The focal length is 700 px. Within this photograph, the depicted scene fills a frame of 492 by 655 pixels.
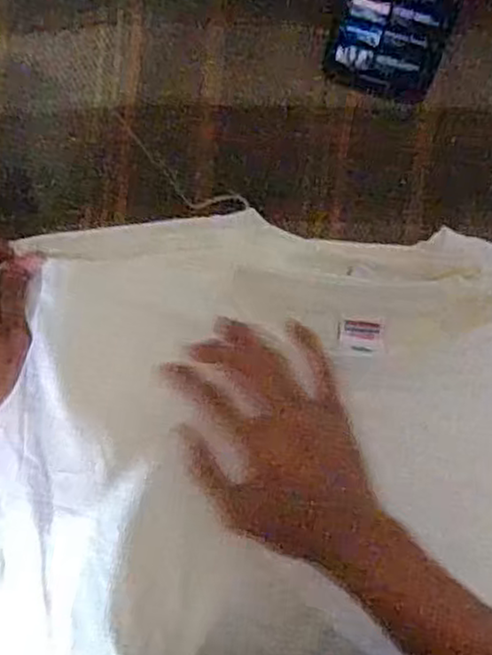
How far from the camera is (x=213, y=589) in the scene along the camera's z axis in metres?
0.535

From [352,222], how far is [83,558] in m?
0.332

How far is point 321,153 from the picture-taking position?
543 mm

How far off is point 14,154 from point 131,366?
0.185m

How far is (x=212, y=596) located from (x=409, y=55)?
16.97 inches

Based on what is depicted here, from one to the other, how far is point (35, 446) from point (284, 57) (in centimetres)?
34.5

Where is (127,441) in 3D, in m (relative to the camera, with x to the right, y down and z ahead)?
(-0.091, 0.088, 0.528)

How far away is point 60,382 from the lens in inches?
20.45

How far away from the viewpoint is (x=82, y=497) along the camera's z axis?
525 millimetres

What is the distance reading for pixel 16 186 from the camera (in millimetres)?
543

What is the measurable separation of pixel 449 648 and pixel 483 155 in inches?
14.15

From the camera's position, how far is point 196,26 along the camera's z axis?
1.759ft

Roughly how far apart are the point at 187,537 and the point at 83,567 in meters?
0.082

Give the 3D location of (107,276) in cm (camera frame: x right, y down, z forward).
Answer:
(-10.2, -3.6, 51.6)

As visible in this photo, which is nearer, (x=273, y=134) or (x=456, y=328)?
(x=456, y=328)

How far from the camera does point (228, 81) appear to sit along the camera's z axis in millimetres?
543

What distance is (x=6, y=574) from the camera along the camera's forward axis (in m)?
0.514

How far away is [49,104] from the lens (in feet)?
1.763

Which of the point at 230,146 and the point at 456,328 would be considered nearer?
the point at 456,328

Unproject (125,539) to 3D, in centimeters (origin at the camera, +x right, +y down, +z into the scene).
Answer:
(-9.4, 16.5, 53.0)
